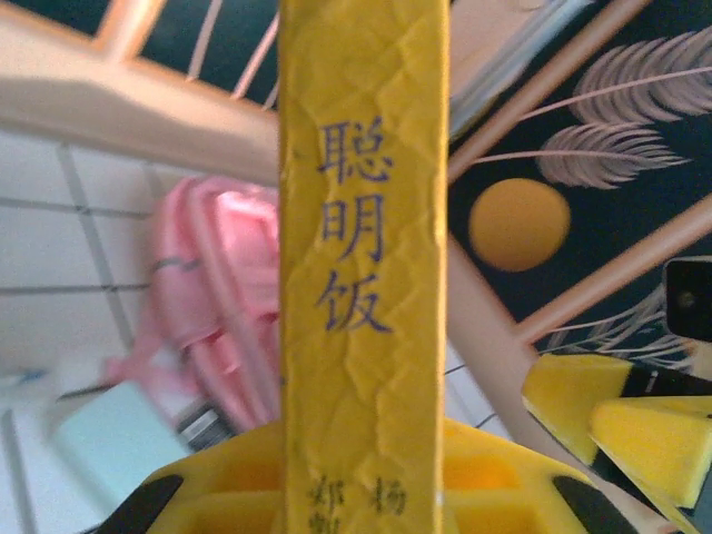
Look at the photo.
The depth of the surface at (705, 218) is 26.7 inches.
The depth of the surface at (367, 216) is 1.9 inches.
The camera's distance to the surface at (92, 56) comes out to 18.5 inches.
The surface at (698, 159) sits 27.0 inches from the camera.
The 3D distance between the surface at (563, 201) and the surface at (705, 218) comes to 8.3 inches.
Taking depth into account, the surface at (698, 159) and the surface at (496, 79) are 14.8 inches apart.
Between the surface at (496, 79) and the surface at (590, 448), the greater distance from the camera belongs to the surface at (496, 79).
